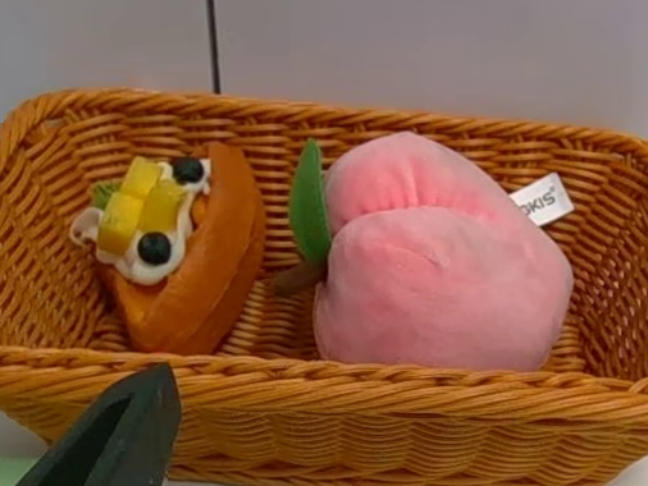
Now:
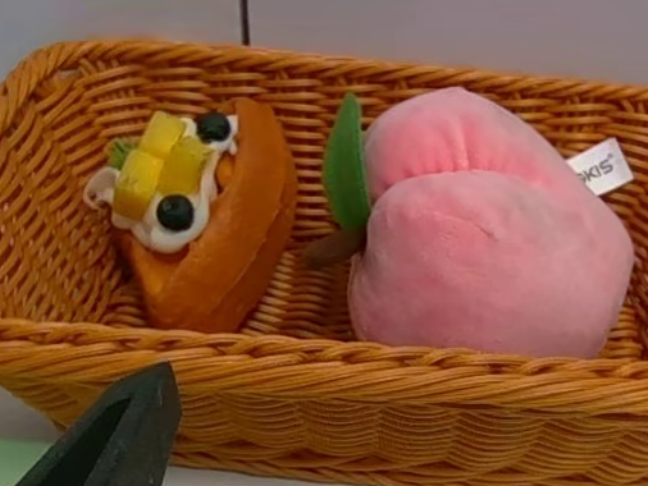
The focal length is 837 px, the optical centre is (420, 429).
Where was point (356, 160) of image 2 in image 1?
[318, 198]
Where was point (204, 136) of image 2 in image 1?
[179, 178]
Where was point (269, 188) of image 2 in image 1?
[240, 224]
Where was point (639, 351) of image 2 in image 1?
[583, 365]
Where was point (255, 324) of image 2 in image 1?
[229, 347]
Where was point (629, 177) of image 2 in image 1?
[570, 208]
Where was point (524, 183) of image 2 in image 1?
[468, 217]
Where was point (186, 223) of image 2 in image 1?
[164, 257]
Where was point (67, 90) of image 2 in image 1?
[53, 137]
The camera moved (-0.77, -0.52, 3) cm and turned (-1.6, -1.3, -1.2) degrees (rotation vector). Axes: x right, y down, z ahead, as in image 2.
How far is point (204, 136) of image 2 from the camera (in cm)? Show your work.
Same point in image 1: (179, 178)
Lens distortion: small
Without the rotation = (179, 178) rotated by (1.6, 1.3, 1.2) degrees = (203, 149)
Parallax in y = 149 - 136 = 13 px
Pixels from centre = 149 - 429 = -280 px
Depth = (focal length · move down - pixels from centre · move ahead) / parallax = (837 · (-0.52) - (-280) · 3) / 13 = (-435.24 - (-840)) / 13 = 404.76 / 13 = 31.1 cm
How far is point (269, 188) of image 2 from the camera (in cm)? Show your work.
Same point in image 1: (240, 224)
Lens distortion: small
Without the rotation = (240, 224) rotated by (1.6, 1.3, 1.2) degrees = (263, 196)
Parallax in y = 196 - 188 = 8 px, too small to triangulate
Depth ≈ 31.6 cm
